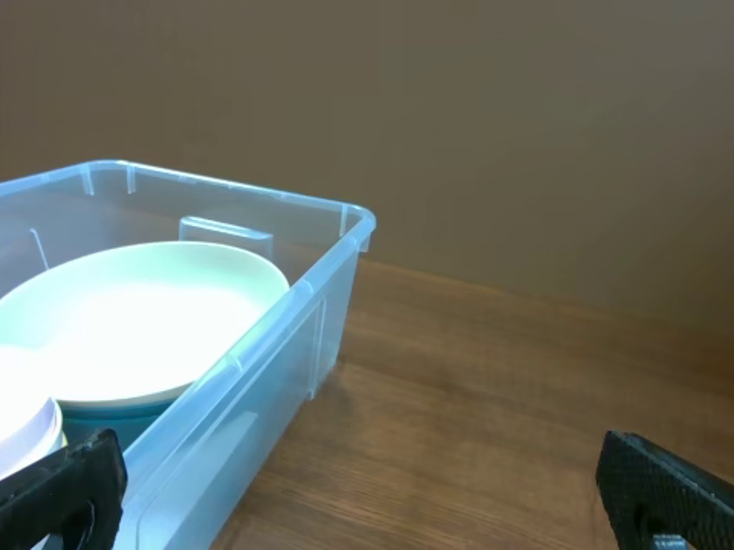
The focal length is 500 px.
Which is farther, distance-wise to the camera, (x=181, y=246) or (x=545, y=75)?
(x=545, y=75)

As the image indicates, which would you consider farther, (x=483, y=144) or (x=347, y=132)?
(x=347, y=132)

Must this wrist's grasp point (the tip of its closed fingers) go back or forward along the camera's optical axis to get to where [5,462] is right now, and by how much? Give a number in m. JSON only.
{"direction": "forward", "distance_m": 0.076}

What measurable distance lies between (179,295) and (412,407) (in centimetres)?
21.5

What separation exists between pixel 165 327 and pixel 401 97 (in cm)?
35.6

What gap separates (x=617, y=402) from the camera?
434mm

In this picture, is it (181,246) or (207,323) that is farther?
(181,246)

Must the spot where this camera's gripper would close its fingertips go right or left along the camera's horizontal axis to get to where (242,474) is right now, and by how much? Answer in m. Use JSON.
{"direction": "left", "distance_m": 0.074}

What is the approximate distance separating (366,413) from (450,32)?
1.300 ft

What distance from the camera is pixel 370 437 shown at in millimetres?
365

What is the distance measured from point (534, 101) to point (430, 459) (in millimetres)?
382

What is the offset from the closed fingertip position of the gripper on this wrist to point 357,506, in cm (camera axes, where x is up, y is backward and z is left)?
(-11.0, -21.5, 0.7)

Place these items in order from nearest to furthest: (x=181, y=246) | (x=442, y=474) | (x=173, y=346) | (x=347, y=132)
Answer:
(x=442, y=474), (x=173, y=346), (x=181, y=246), (x=347, y=132)

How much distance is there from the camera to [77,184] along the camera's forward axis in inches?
17.08

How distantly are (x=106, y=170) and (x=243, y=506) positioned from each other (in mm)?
326

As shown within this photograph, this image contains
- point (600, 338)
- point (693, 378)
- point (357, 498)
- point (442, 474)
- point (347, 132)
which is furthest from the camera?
point (347, 132)

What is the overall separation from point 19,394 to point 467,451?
282 millimetres

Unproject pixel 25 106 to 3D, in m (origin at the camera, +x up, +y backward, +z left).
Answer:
(0.247, -0.725, 0.499)

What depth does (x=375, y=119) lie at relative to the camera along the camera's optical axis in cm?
58.2

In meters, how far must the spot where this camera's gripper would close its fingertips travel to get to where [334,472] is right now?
0.258

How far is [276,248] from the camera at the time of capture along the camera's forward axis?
0.437 metres

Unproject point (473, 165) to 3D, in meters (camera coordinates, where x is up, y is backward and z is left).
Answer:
(0.126, -0.570, -0.123)

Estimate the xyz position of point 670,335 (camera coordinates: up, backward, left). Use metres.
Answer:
(-0.069, -0.557, -0.346)

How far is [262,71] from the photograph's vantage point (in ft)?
1.961

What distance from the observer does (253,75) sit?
0.604m

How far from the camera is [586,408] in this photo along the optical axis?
0.423 meters

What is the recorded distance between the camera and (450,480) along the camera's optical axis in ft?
1.101
